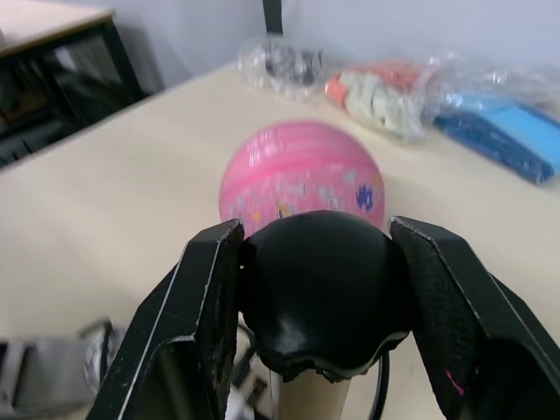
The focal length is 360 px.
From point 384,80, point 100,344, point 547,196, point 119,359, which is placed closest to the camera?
point 119,359

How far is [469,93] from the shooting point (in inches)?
22.34

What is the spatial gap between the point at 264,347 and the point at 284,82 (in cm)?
72.2

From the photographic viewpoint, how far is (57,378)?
27.1 centimetres

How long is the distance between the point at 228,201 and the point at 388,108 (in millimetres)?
352

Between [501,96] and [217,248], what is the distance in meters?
0.639

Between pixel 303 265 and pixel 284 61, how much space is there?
73.5 centimetres

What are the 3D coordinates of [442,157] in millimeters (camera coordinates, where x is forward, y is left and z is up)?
(548, -255, 83)

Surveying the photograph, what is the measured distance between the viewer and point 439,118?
0.582 meters

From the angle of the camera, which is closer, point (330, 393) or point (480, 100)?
point (330, 393)

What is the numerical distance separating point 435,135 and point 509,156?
0.120 m

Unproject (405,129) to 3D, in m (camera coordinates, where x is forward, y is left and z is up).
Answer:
(0.561, -0.201, 0.129)

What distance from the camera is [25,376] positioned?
26.3 centimetres

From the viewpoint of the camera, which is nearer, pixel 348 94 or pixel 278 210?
pixel 278 210

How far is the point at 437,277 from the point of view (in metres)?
0.070

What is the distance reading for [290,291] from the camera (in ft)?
0.254

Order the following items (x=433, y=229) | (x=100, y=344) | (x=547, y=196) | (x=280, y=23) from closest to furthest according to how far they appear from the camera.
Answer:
(x=433, y=229) < (x=100, y=344) < (x=547, y=196) < (x=280, y=23)

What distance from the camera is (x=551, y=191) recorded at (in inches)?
18.50

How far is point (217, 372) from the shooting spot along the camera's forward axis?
6.6 centimetres

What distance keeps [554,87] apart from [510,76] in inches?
2.60

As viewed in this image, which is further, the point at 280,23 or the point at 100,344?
the point at 280,23

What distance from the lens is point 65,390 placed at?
0.880 feet

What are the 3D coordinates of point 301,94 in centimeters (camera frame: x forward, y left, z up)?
(71.3, -4.3, 23.5)
